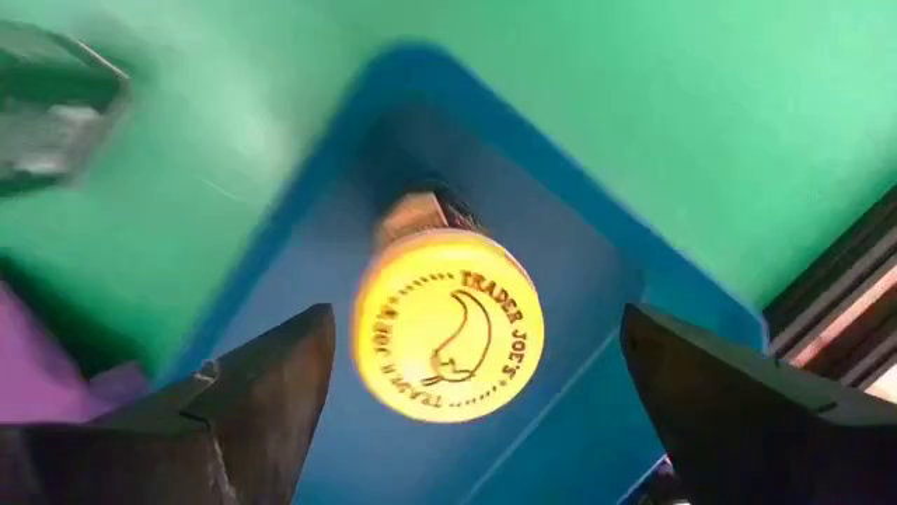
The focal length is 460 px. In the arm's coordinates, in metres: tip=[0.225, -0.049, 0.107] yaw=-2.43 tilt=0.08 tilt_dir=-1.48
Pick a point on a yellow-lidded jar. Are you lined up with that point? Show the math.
Yellow-lidded jar: pixel (449, 326)
Where the gripper would land: (487, 316)
Offset right in the image ≈ -0.010 m
Offset up in the image ≈ -0.002 m
Image right, in the arm's axes = (cos(yaw), sin(yaw)) = (cos(-2.43), sin(-2.43)) = (-0.757, -0.653)
Image up, in the arm's axes = (-sin(yaw), cos(yaw)) = (0.653, -0.757)
Move = offset right · image right + offset up · image up = -0.010 · (-0.757, -0.653) + (-0.002) · (0.653, -0.757) = (0.006, 0.008) m
Target = tip + move = (0.225, -0.049) + (0.006, 0.008) = (0.231, -0.041) m
Length of the move = √(0.006² + 0.008²) = 0.010 m
Lined up (within 0.02 m)? 0.010 < 0.02, so yes
